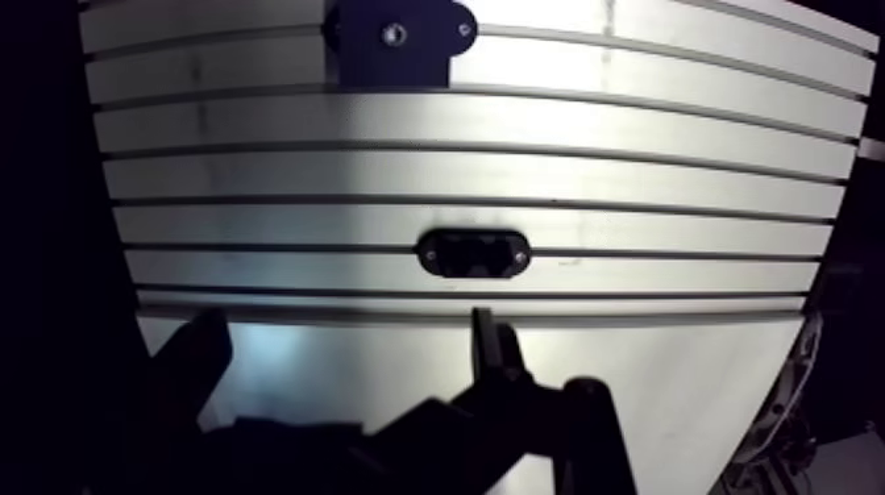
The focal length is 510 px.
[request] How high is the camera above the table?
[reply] It's 0.409 meters up.
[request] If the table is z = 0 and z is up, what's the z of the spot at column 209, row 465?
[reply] Its height is 0.355 meters.
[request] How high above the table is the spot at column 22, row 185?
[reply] Its height is 0.028 meters.
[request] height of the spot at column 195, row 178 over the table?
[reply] Its height is 0.000 meters.
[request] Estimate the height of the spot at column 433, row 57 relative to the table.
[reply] It's 0.071 meters up.
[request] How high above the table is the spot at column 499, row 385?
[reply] Its height is 0.322 meters.
